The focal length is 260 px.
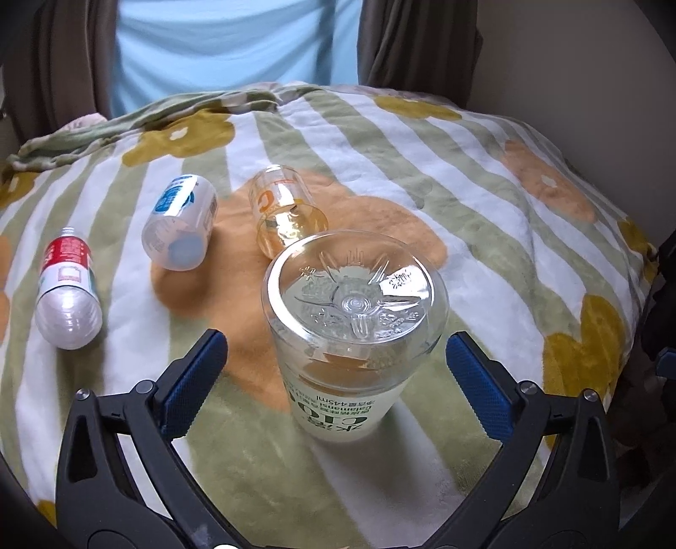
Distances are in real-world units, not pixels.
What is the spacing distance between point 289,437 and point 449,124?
608 mm

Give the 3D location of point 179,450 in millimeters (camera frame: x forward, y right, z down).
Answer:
(104, -91, 105)

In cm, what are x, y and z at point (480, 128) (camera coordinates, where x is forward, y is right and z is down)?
(47.1, 33.7, -33.4)

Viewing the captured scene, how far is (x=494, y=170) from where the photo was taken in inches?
14.98

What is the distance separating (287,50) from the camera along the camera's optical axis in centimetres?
78.5

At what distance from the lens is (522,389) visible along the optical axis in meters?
0.06

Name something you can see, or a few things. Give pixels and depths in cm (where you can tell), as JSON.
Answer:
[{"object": "striped flower blanket", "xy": [486, 178], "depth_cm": 35.6}, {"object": "clear plastic cup", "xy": [355, 330]}]

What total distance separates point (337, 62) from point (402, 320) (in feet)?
4.11

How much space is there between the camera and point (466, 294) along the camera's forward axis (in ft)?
0.70

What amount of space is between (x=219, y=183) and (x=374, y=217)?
0.22 m

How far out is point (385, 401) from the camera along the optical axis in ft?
0.30

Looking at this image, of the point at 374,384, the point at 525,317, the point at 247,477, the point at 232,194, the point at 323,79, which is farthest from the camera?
the point at 323,79

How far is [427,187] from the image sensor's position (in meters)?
0.32

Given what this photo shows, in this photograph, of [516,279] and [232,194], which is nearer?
[516,279]

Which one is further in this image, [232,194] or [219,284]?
[232,194]

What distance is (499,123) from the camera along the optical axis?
0.50 m

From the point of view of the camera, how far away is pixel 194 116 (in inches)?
18.02

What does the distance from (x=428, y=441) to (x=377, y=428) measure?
3.4 centimetres
